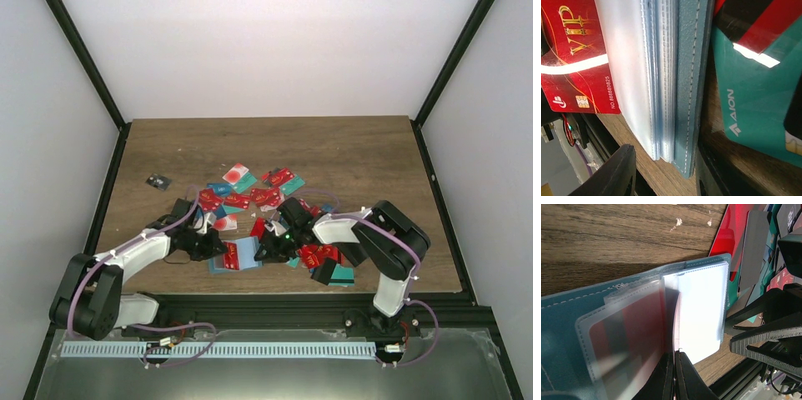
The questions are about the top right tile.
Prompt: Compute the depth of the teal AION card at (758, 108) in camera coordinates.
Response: About 2.5 inches from the camera.

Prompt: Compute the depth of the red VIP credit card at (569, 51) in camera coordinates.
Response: About 4.8 inches from the camera.

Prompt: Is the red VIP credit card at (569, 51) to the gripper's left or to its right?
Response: Left, I think.

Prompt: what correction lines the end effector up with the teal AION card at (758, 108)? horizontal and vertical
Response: 1.1 inches to the right and 1.4 inches up.

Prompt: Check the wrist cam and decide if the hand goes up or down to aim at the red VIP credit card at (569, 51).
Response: Shift up.

